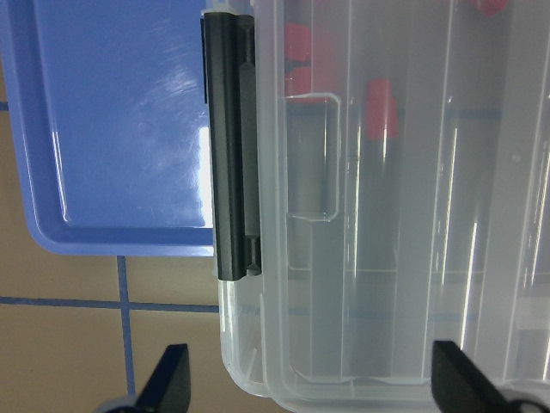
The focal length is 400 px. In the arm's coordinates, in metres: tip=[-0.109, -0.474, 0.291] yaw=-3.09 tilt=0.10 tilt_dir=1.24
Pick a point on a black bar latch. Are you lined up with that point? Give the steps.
Black bar latch: pixel (228, 33)
Spot straight below the gripper: (299, 205)
Gap right in the picture ≈ -0.044 m
Gap up in the picture ≈ 0.143 m
Picture right, in the arm's axes = (cos(yaw), sin(yaw)) = (cos(-3.09), sin(-3.09)) = (-0.999, -0.052)
Picture up, in the arm's axes = (-sin(yaw), cos(yaw)) = (0.052, -0.999)
Move = gap right × picture right + gap up × picture up = -0.044 × (-0.999, -0.052) + 0.143 × (0.052, -0.999) = (0.051, -0.141) m
Goal = tip + move = (-0.109, -0.474) + (0.051, -0.141) = (-0.058, -0.615) m
Length of the move = √(0.051² + (-0.141)²) = 0.150 m
Lined up (within 0.02 m)? 0.150 ≥ 0.02, so no
